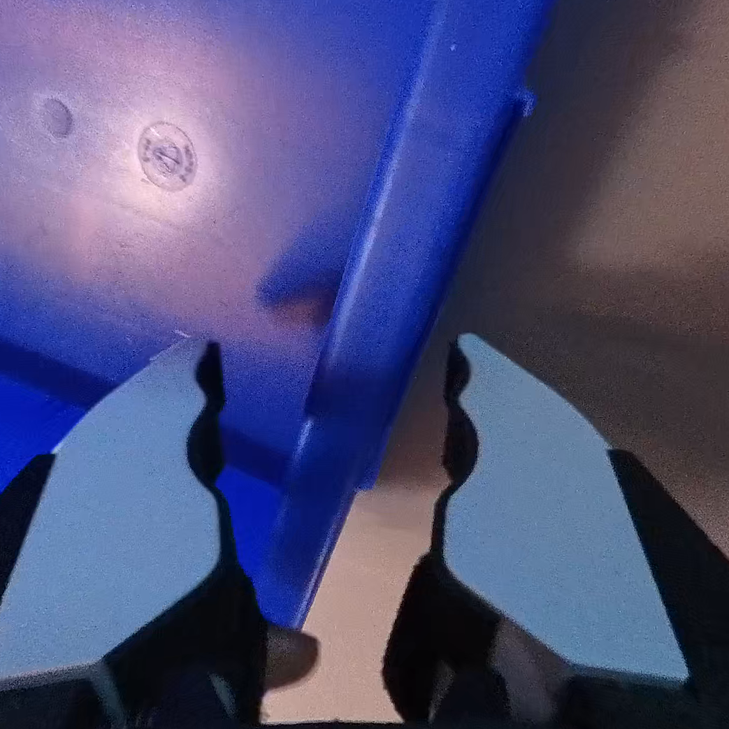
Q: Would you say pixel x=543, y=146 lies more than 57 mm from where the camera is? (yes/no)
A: yes
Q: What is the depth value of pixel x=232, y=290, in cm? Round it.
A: 16 cm
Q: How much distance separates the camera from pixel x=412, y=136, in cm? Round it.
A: 9 cm
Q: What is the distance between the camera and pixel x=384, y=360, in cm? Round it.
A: 11 cm
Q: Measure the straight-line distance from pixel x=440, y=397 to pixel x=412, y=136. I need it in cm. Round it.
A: 9 cm
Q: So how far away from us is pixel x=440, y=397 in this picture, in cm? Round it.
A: 16 cm
